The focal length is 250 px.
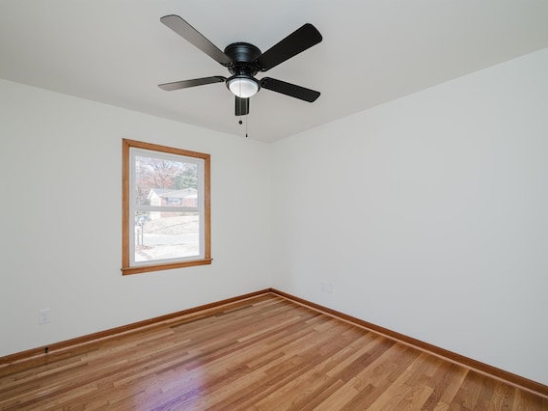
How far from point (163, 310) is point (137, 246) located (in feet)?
2.81

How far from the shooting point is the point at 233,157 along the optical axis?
386cm

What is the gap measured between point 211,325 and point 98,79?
2818mm

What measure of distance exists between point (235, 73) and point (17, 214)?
7.87 ft

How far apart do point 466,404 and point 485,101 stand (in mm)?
2364

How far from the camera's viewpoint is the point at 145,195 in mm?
3078

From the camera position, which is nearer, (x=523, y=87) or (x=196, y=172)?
(x=523, y=87)

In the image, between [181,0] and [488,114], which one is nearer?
[181,0]

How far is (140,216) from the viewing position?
3.04 meters

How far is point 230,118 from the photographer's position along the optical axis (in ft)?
10.5

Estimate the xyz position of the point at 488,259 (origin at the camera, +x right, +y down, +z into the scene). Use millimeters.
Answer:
(1806, 451, 2086)

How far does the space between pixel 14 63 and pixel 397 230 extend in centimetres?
377

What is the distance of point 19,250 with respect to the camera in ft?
7.54

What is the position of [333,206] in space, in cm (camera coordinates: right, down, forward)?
(79, 2, 329)

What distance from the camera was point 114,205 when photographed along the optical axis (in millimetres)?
2795

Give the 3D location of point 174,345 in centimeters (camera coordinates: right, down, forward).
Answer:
(-102, 143, 253)

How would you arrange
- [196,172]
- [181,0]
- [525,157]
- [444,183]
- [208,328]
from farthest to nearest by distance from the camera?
[196,172]
[208,328]
[444,183]
[525,157]
[181,0]

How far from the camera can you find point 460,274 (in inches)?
87.6

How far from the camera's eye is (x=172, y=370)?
2.12m

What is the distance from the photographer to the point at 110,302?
273 cm

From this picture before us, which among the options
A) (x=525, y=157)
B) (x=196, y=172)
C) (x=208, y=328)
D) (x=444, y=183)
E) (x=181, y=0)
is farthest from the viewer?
(x=196, y=172)

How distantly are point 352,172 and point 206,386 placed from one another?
262 cm

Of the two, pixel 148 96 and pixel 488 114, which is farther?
pixel 148 96
